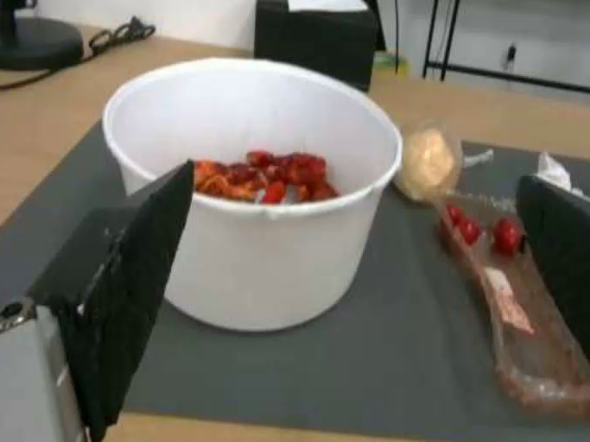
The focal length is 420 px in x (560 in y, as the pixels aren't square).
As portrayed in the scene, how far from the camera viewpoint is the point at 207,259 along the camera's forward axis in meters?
0.274

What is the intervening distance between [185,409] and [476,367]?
0.674ft

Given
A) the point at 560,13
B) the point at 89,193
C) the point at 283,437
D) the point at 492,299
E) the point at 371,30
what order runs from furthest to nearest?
the point at 560,13 > the point at 371,30 > the point at 89,193 > the point at 492,299 > the point at 283,437

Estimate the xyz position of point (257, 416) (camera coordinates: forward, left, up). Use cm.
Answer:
(26.9, 2.2, -9.1)

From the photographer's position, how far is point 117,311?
0.089m

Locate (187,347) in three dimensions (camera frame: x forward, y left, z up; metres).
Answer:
(0.298, 0.073, -0.065)

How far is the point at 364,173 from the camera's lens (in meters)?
0.369

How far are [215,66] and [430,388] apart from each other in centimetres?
29.3

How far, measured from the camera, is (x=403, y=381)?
296 millimetres

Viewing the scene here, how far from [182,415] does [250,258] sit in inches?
3.22

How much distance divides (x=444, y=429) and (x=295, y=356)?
0.347 feet

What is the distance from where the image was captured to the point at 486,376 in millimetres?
303

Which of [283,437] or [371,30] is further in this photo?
[371,30]

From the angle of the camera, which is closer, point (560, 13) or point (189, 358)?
point (189, 358)

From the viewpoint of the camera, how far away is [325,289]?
312mm

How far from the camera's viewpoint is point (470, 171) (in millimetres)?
543

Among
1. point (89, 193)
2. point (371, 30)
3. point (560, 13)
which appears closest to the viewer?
point (89, 193)

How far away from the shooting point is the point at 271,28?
2.143 feet

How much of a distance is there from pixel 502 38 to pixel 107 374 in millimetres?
3338

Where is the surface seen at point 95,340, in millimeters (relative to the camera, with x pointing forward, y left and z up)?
(82, 37, -17)

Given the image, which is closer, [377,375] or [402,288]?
[377,375]

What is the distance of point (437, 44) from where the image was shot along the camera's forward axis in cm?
272.2
